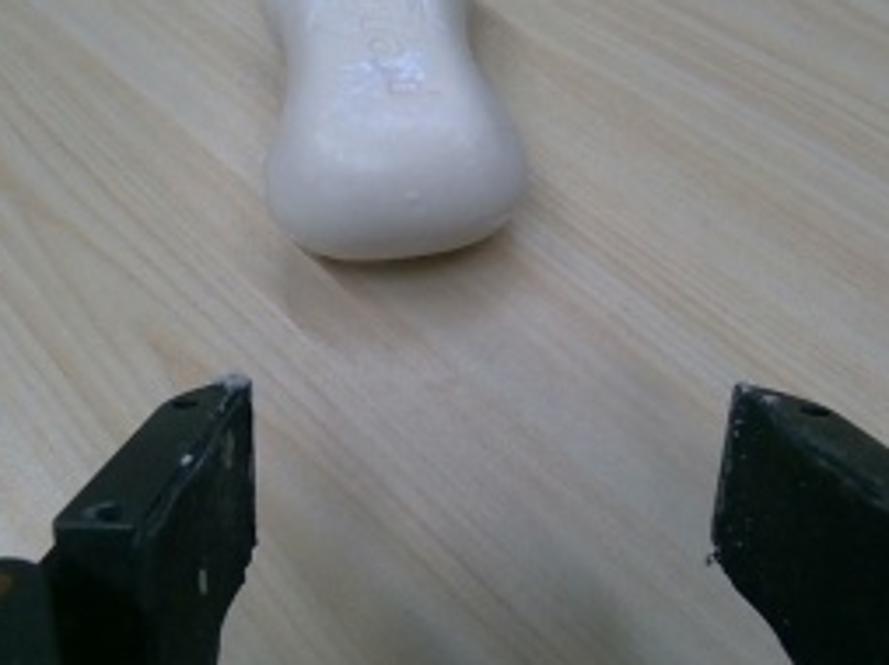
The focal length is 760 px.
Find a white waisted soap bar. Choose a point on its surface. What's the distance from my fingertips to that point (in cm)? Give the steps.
Where the fingertips would meet: pixel (471, 432), depth ≈ 11.2 cm
White waisted soap bar: pixel (393, 155), depth ≈ 13.6 cm
Ahead = object depth - fingertip depth = 13.6 - 11.2 = 2.4 cm
Right of the fingertips ≈ -1.2 cm
Down from the fingertips ≈ -4.8 cm
Total distance = √(ahead² + right² + down²) = √(2.4² + (-1.2)² + (-4.8)²) = 5.5 cm
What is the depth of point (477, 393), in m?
0.14
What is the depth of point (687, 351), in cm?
14.9
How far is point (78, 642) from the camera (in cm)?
6.8
